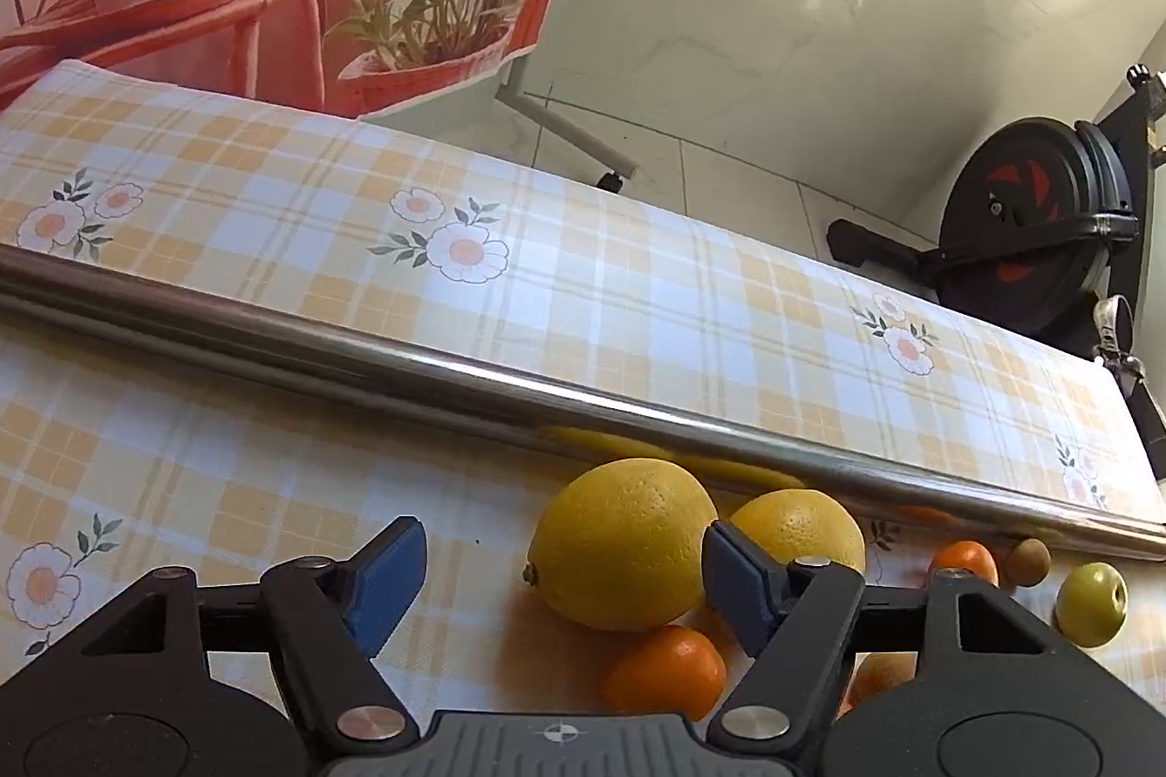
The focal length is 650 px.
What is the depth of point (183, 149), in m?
0.293
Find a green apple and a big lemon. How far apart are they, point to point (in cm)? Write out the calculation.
Green apple: pixel (1090, 608), depth ≈ 24.6 cm
Big lemon: pixel (616, 544), depth ≈ 18.9 cm
Offset across the image ≈ 27.6 cm
Depth offset = 24.6 - 18.9 = 5.7 cm
Total distance = √(offset across the image² + depth offset²) = √(27.6² + 5.7²) = 28.2 cm
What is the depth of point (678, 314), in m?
0.320
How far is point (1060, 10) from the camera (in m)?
0.918
